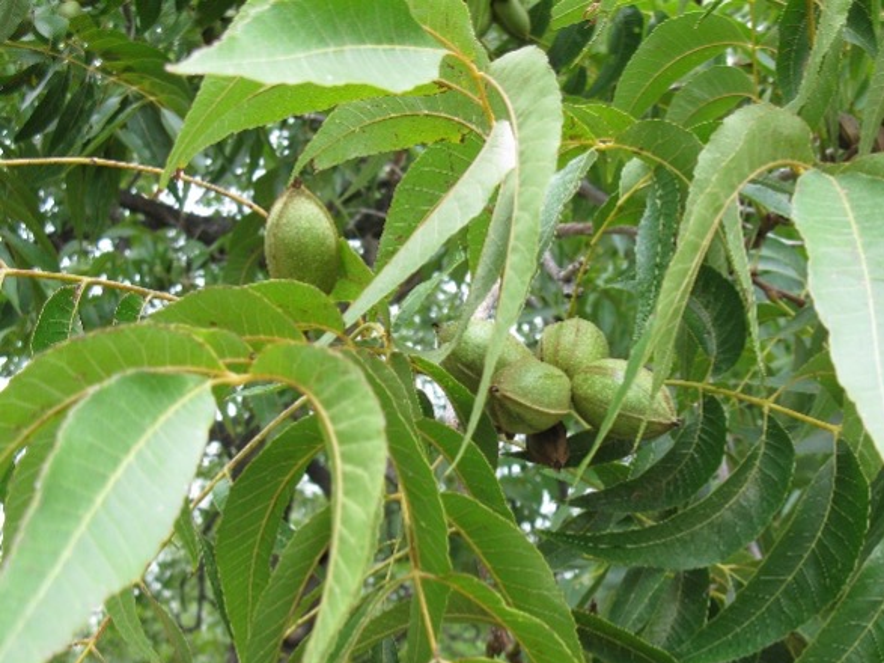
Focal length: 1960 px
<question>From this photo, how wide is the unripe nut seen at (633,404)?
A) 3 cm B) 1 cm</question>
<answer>A</answer>
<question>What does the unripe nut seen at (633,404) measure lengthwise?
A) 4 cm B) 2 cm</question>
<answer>A</answer>
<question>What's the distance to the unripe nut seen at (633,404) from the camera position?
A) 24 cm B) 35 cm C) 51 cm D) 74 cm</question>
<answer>D</answer>
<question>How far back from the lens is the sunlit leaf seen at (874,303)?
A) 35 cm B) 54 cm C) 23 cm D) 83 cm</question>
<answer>B</answer>
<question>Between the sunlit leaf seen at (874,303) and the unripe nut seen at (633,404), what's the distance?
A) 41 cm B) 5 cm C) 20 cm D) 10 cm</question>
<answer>C</answer>
